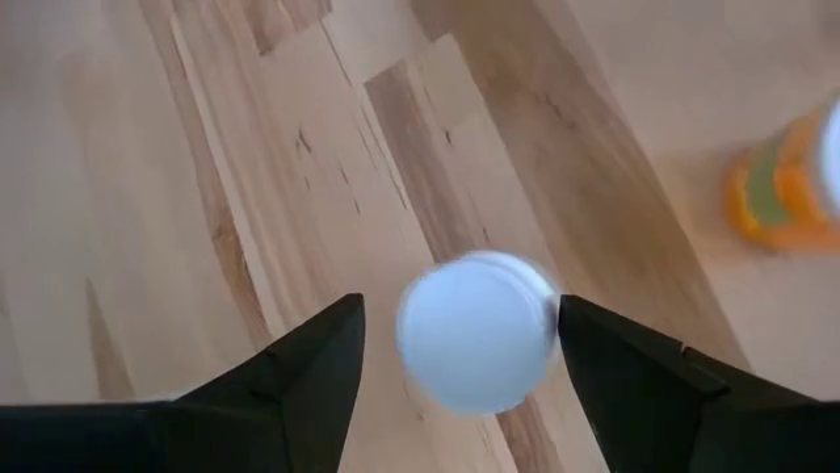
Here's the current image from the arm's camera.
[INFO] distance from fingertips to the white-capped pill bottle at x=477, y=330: 1.9 cm.
